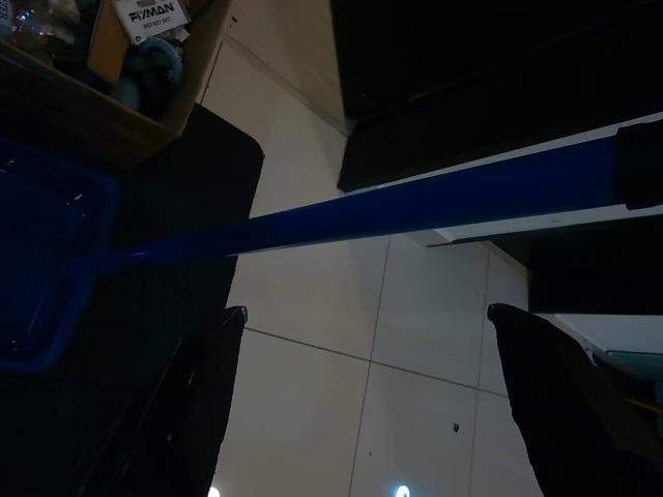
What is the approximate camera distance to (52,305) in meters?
0.489

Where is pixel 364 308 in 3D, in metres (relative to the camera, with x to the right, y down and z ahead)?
(0.081, 0.153, 0.913)

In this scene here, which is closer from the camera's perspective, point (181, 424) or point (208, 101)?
point (181, 424)

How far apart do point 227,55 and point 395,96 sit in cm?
33.8

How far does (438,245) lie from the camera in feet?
3.529

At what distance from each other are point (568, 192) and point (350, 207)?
73mm

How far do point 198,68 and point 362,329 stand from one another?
2.019ft

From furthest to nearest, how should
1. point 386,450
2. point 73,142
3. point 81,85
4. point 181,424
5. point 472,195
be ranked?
point 386,450
point 73,142
point 81,85
point 472,195
point 181,424

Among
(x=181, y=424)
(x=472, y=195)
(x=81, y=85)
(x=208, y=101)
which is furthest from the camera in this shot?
(x=208, y=101)

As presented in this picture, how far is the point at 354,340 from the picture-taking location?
89.3cm

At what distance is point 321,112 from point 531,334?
0.853 meters

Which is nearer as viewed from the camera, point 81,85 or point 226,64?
point 81,85

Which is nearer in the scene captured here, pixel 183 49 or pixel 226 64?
pixel 183 49

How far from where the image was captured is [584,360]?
7.8cm

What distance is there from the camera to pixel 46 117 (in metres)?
0.472

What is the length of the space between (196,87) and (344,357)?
0.610m

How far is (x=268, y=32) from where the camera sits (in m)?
0.824

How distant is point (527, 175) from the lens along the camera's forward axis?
11.2 centimetres

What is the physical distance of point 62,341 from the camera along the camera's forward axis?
44.0 centimetres

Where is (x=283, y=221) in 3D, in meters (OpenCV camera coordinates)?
(-0.019, -0.008, 0.182)

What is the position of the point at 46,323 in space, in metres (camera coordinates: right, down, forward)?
(-0.328, 0.100, 0.481)

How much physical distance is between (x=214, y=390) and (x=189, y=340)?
1.2cm

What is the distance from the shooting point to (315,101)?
2.883 feet
